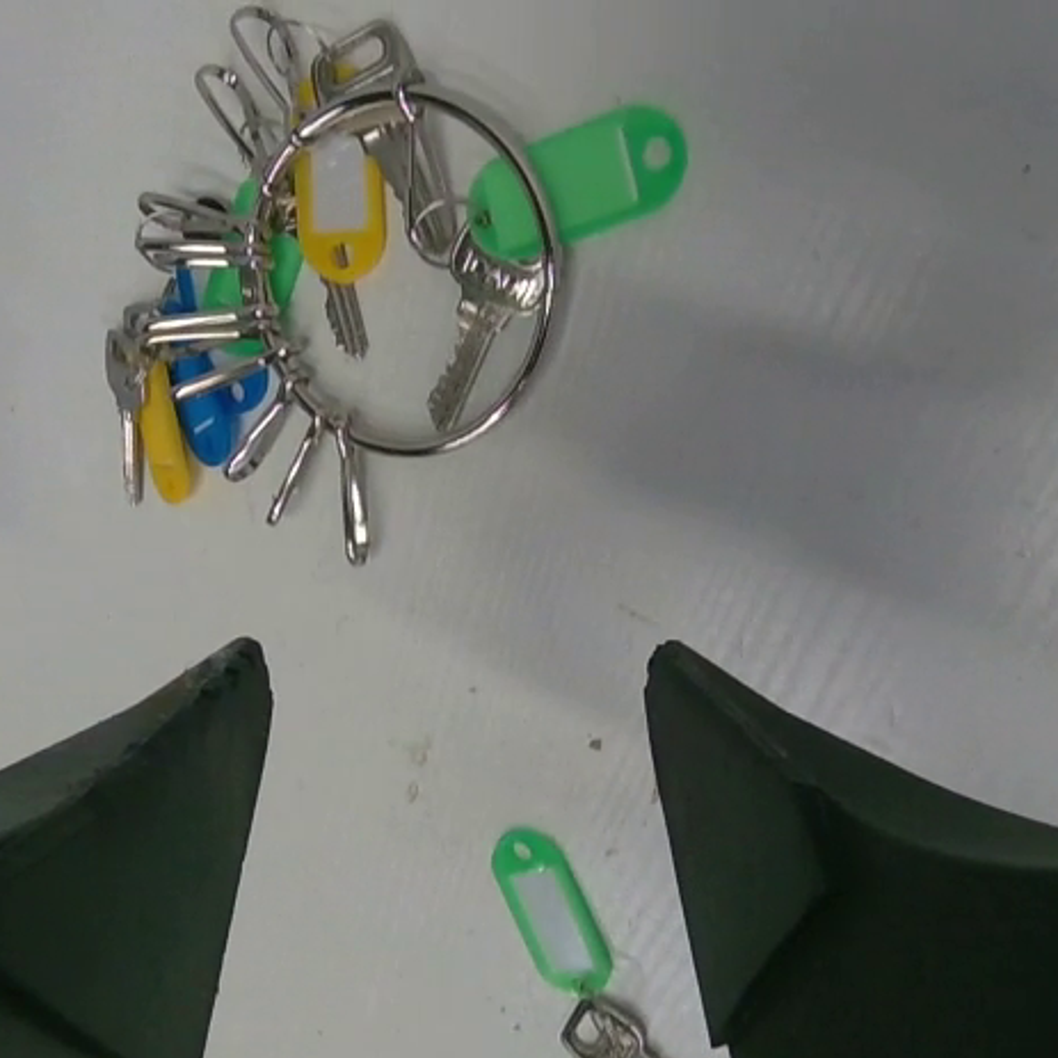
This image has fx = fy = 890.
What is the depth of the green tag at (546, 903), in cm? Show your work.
Actual size ~ 4.9 cm
Edges: (511, 831), (590, 993)
Size in the image = sqrt((590 - 511)**2 + (993 - 831)**2) = 180 px
Distance from the camera = focal length * actual size / size in the image = 890 * 4.9 / 180 = 24.2 cm
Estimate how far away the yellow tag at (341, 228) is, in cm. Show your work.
Actual size ~ 3.4 cm
Edges: (337, 138), (344, 284)
Size in the image = sqrt((344 - 337)**2 + (284 - 138)**2) = 146 px
Distance from the camera = focal length * actual size / size in the image = 890 * 3.4 / 146 = 20.7 cm
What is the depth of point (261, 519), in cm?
25.5
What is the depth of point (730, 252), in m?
0.179
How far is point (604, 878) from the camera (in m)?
0.229
